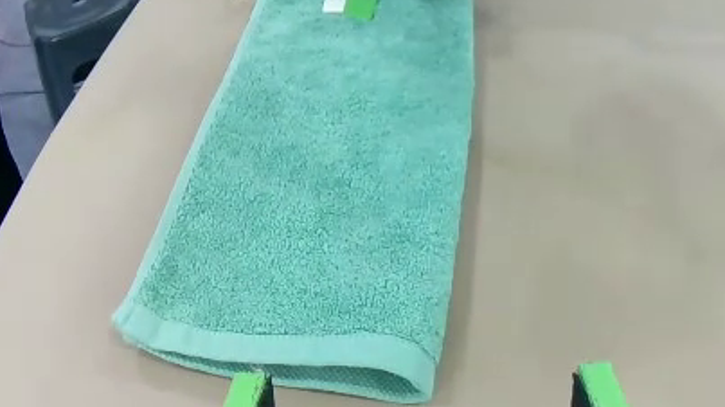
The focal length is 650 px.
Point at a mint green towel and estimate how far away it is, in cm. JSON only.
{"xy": [303, 251], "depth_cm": 36.0}
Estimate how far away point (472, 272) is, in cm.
36.0
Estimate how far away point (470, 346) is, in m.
0.332
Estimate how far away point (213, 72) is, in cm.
45.4
